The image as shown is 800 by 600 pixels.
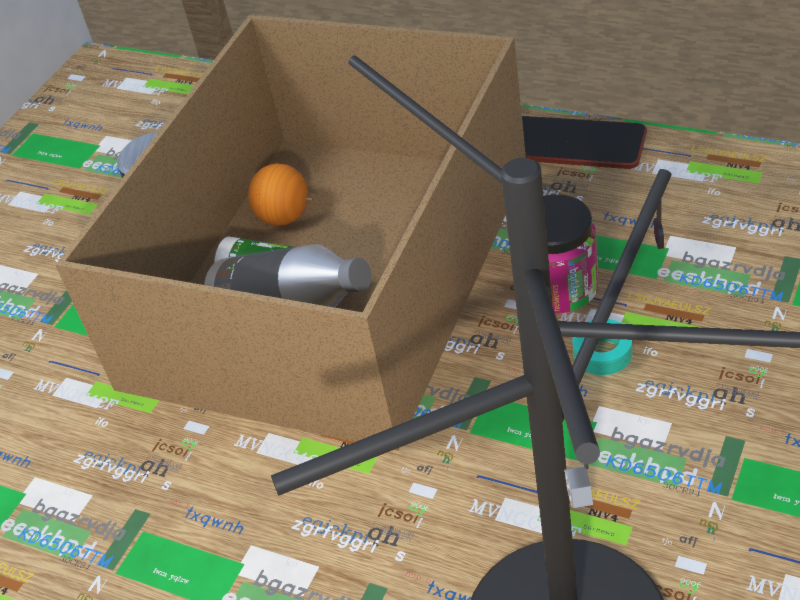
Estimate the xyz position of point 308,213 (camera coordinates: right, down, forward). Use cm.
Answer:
(-10.0, -9.4, 135.8)

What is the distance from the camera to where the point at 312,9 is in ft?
11.359

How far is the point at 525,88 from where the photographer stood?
10.029 ft

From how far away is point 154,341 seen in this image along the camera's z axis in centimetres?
112.7

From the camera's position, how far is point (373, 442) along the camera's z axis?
2.388 ft

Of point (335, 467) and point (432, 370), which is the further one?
point (432, 370)

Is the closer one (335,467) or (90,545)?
(335,467)

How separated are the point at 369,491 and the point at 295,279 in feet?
0.658

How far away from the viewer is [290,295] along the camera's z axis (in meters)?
1.126

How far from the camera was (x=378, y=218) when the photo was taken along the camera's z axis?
1335 mm

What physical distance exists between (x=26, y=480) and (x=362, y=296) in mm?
366

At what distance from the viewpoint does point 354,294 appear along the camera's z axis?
1.257 metres

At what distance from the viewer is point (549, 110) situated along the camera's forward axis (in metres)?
1.430

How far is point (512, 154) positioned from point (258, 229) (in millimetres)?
286

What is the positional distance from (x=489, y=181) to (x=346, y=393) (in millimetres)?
292

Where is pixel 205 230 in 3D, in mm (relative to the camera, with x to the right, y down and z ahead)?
(-206, -74, 1320)

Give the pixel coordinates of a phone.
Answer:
[583,142]

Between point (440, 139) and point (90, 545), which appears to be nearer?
point (90, 545)
